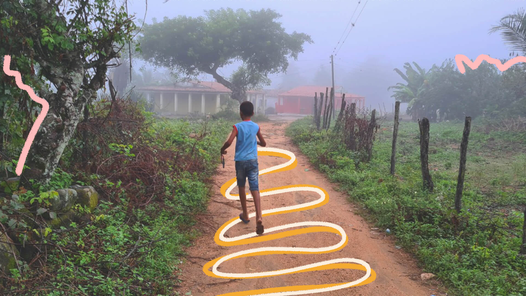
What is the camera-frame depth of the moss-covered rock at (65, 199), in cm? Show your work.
Edge pixels: (50, 200), (75, 200)
Real size parallel to the image plane ≈ 31.8 cm
Size in pixels = 75 - 50 = 25 px
Focal length ≈ 350 px
Depth = focal length · real size / size in pixels = 350 · 31.8 / 25 = 445.2 cm
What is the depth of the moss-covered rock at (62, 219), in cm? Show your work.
Edge pixels: (49, 224), (75, 212)
Real size parallel to the image plane ≈ 33.8 cm
Size in pixels = √((75 - 49)² + (224 - 212)²) = 29 px
Depth = focal length · real size / size in pixels = 350 · 33.8 / 29 = 407.9 cm
